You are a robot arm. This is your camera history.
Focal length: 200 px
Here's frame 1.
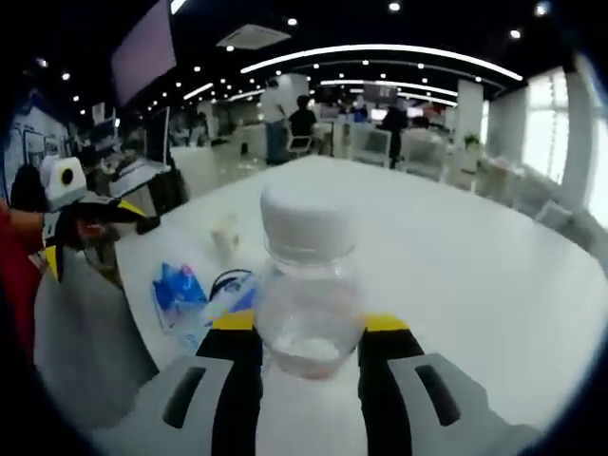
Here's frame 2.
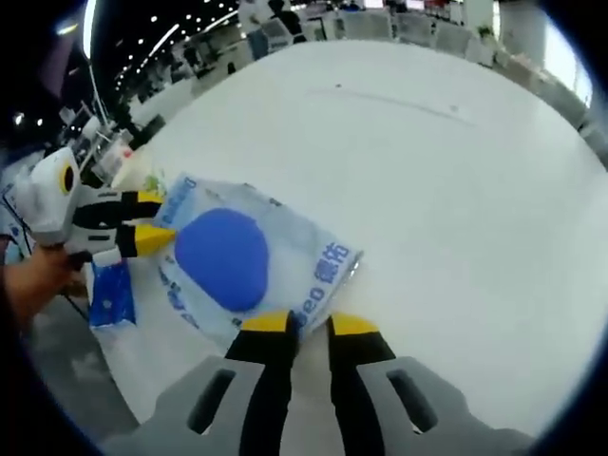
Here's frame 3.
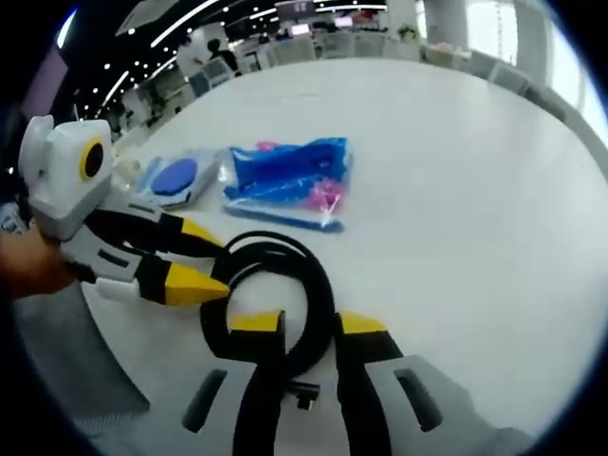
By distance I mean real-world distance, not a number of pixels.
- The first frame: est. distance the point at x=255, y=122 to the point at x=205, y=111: 1.45 m
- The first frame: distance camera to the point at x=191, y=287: 0.32 m
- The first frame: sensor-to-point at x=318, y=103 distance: 3.25 m
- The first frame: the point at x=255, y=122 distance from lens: 4.97 m
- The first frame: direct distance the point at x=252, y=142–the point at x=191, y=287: 4.86 m
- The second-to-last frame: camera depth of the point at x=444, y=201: 0.14 m
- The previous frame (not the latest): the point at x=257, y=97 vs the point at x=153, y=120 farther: The point at x=153, y=120
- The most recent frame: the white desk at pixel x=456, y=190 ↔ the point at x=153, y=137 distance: 0.92 m
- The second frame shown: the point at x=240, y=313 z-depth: 0.13 m
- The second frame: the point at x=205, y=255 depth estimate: 0.16 m
